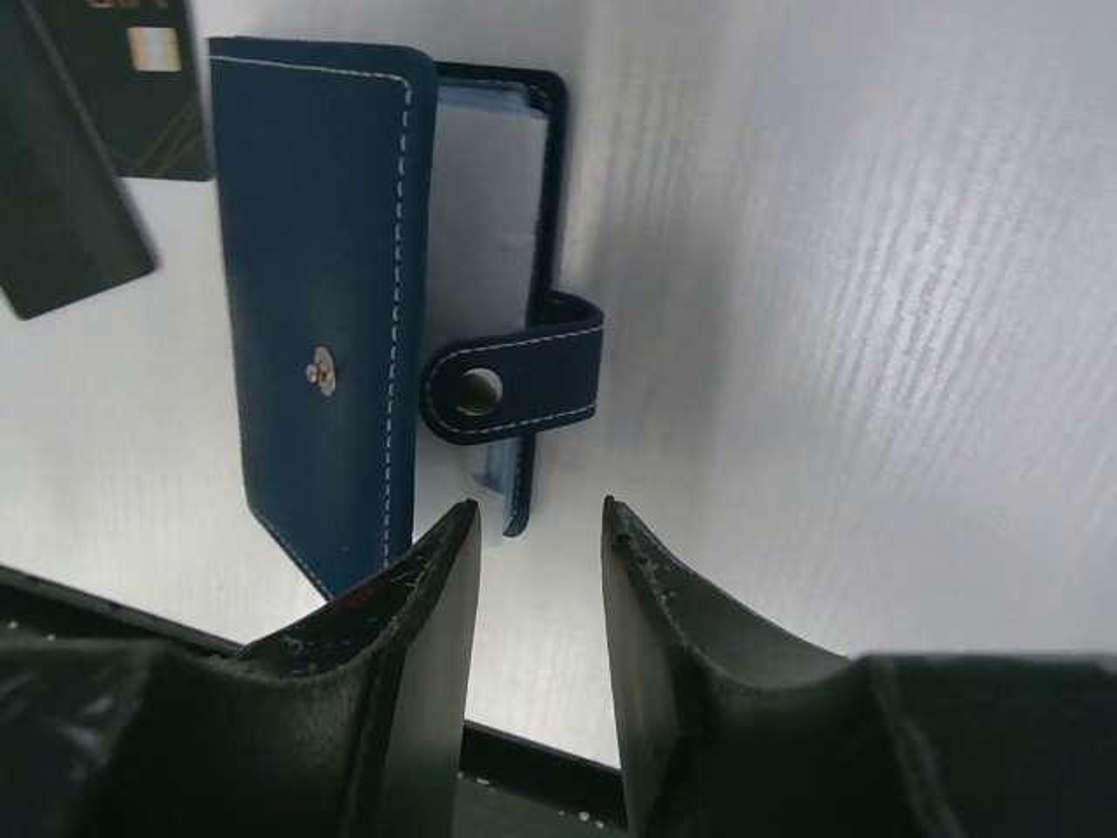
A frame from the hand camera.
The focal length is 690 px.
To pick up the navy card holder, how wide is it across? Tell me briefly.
Probably around 7.0 cm.

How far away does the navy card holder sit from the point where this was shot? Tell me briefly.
11.3 cm.

